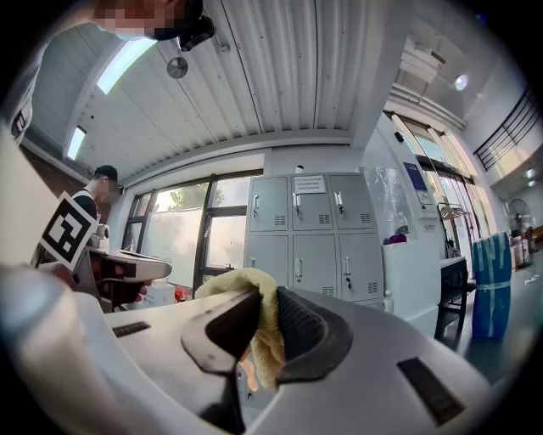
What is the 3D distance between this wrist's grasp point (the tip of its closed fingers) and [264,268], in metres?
0.69

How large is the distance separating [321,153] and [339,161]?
0.832 feet

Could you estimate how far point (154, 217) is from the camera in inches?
80.66

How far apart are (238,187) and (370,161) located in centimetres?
189.9

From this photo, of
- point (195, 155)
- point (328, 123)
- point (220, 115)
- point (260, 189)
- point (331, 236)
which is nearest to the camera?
point (331, 236)

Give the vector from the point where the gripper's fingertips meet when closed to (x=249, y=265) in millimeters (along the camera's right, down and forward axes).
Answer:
(-127, 226, 669)

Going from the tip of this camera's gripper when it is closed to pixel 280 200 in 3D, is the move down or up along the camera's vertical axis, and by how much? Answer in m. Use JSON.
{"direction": "up", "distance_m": 0.193}

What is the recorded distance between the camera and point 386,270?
61.1cm

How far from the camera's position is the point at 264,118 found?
1397 mm

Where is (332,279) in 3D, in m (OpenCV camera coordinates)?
(0.356, 0.343, 0.670)

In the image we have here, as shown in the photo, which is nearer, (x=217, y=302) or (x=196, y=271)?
(x=217, y=302)

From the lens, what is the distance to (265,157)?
1588 millimetres

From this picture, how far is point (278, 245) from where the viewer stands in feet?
2.58

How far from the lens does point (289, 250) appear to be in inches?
30.23

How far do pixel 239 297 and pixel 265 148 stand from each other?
1.89 metres

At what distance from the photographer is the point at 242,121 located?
1.41m

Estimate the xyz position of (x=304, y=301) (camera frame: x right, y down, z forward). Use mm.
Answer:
(22, 54, 77)

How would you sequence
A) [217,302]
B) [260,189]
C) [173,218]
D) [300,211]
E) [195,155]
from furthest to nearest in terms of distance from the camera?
[173,218] > [195,155] > [260,189] > [300,211] > [217,302]

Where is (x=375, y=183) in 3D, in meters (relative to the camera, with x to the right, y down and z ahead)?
(0.846, -0.301, 0.852)

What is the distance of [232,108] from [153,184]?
7.484ft

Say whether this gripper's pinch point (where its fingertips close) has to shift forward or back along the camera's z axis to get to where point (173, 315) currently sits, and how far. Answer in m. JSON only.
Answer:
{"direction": "back", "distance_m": 0.063}

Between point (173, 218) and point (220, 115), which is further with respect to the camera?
point (173, 218)

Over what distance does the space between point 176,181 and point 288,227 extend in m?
2.44

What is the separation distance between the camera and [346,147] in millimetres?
1499

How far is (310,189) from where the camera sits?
87.6 centimetres

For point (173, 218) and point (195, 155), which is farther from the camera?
point (173, 218)

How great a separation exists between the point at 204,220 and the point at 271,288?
1852 millimetres
